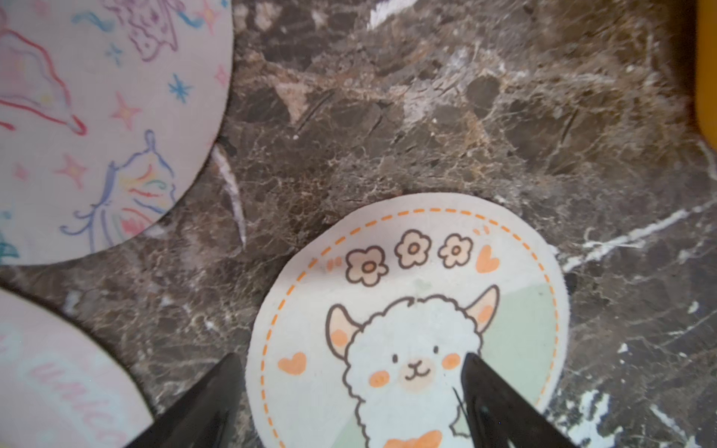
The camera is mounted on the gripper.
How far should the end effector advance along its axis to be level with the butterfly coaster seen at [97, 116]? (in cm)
Around 3.7 cm forward.
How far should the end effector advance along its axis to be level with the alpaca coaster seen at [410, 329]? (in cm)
Around 3.1 cm forward.
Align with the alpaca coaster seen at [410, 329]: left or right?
For the alpaca coaster seen at [410, 329], it's right.
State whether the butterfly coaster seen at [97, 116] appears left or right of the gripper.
Pretty sure it's left.
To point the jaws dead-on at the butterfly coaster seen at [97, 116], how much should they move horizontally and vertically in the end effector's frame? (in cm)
Move 9.4 cm left and 7.9 cm up.
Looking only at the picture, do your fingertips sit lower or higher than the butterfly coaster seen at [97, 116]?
In the picture, the fingertips appear lower than the butterfly coaster seen at [97, 116].
